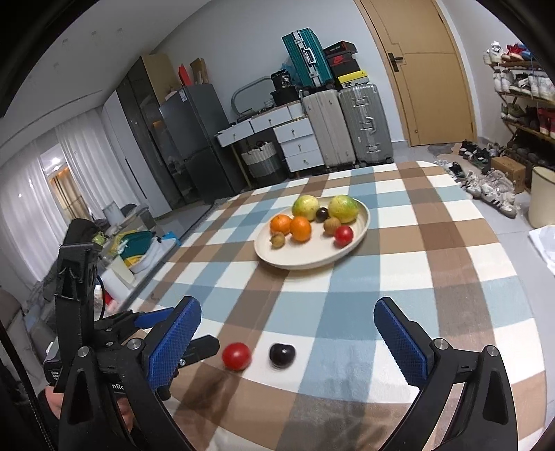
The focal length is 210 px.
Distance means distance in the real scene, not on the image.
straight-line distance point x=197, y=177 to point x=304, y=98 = 157 cm.
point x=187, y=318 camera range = 9 cm.
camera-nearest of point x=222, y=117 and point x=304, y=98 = Point x=304, y=98.
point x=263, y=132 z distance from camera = 198 cm.
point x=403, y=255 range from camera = 26 cm.
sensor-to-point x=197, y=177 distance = 238 cm.
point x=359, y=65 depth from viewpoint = 152 cm.
